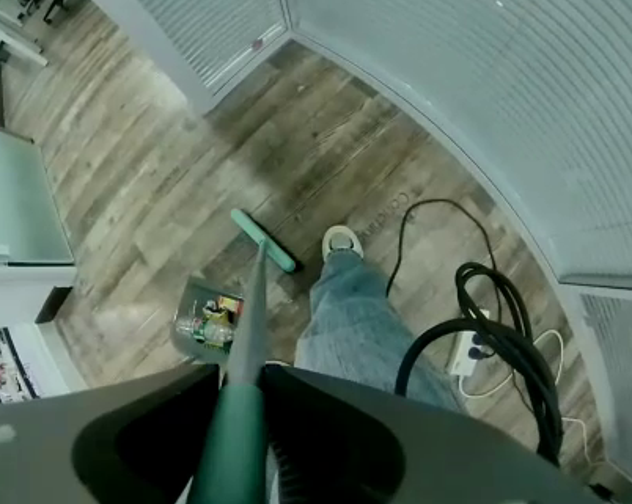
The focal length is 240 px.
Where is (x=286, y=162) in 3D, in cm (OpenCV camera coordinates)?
(-8.1, -27.8, 71.1)

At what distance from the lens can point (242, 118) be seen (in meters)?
0.722

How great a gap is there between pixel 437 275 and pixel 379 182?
1.023 feet

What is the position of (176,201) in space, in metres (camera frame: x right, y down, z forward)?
(-0.468, -0.179, 0.708)

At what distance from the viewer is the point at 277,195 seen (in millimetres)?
706

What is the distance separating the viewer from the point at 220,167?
0.713m

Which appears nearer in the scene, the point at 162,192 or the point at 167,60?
the point at 167,60

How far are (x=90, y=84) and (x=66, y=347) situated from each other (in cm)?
146.4

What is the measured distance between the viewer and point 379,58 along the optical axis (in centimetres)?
63.1

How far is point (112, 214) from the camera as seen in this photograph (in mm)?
710

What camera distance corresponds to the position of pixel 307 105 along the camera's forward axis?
721 millimetres

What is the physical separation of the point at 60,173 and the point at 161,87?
2.373 ft

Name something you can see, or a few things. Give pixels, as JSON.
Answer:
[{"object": "coiled black cable", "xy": [503, 347]}, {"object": "white power strip", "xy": [467, 360]}, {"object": "green broom handle", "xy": [225, 489]}]

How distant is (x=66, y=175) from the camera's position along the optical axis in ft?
2.377

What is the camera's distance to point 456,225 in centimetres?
69.8

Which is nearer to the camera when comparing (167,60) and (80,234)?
(167,60)

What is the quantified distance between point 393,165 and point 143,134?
93.1 centimetres
